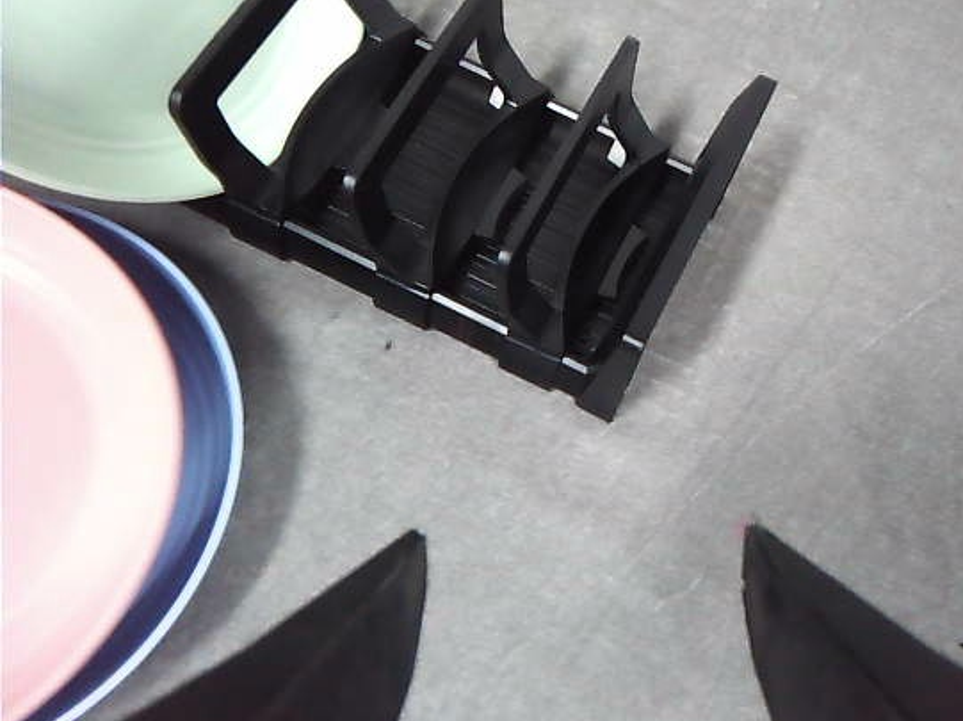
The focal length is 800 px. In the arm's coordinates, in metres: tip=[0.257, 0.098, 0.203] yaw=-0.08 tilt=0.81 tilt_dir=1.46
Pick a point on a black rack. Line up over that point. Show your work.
Black rack: pixel (481, 221)
Spot straight below the gripper: (559, 658)
Error right in the picture ~ -0.037 m
Error up in the picture ~ 0.166 m
Picture right, in the arm's axes = (cos(yaw), sin(yaw)) = (cos(-0.08), sin(-0.08)) = (0.997, -0.080)
Picture up, in the arm's axes = (-sin(yaw), cos(yaw)) = (0.080, 0.997)
Move = error right * picture right + error up * picture up = -0.037 * (0.997, -0.080) + 0.166 * (0.080, 0.997) = (-0.024, 0.168) m
Goal = tip + move = (0.257, 0.098) + (-0.024, 0.168) = (0.233, 0.266) m
Distance to move = sqrt((-0.024)**2 + 0.168**2) = 0.170 m
Lined up before moving (within 0.02 m)? 0.170 >= 0.02, so no
